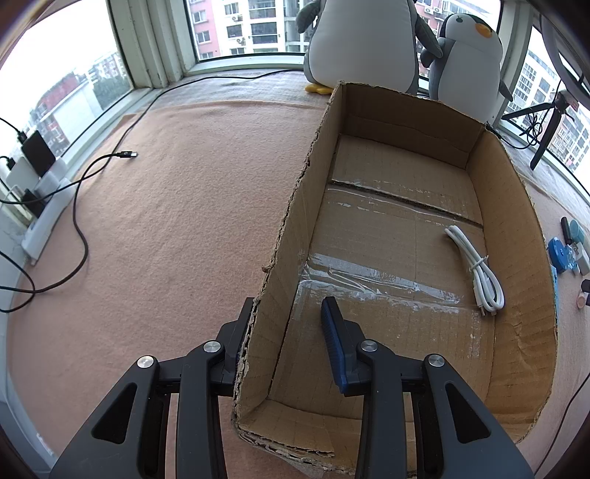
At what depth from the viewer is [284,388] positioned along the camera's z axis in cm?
10.8

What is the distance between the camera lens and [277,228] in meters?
0.165

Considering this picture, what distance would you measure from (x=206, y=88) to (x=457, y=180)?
423mm

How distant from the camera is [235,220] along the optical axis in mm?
170

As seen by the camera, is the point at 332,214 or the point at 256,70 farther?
the point at 256,70

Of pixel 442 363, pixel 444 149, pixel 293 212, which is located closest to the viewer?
pixel 442 363

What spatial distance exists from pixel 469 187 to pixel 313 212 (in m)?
0.179

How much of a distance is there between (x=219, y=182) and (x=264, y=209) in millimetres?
54

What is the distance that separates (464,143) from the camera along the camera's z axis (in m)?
0.170

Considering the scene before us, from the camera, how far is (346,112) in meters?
0.195

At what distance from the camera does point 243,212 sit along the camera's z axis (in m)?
0.173

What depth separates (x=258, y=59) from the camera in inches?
13.88

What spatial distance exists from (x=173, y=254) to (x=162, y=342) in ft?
0.221

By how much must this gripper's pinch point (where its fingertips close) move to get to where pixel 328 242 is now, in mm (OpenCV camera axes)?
(26, -37, 23)

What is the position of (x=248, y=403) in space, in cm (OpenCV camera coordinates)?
(-1.6, 5.9, 6.8)

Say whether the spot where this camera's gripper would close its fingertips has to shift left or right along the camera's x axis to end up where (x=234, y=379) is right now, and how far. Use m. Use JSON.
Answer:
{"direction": "left", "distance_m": 0.019}

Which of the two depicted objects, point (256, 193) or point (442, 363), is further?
point (256, 193)

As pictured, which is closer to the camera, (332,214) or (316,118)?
(332,214)

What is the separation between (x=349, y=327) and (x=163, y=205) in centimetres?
18.2

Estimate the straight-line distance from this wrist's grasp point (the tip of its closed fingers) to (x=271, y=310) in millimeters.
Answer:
44

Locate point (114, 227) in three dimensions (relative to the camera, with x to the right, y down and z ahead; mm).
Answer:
(-173, -17, 173)

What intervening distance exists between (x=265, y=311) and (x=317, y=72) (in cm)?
33.7

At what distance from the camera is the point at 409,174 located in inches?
7.27

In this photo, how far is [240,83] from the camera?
1.059 ft

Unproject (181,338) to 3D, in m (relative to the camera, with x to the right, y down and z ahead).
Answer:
(-0.071, 0.061, 0.127)

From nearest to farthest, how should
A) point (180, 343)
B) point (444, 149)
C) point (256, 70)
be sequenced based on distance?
point (180, 343), point (444, 149), point (256, 70)

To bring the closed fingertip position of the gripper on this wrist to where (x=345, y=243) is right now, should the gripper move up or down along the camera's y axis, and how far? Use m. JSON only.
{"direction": "up", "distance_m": 0.036}
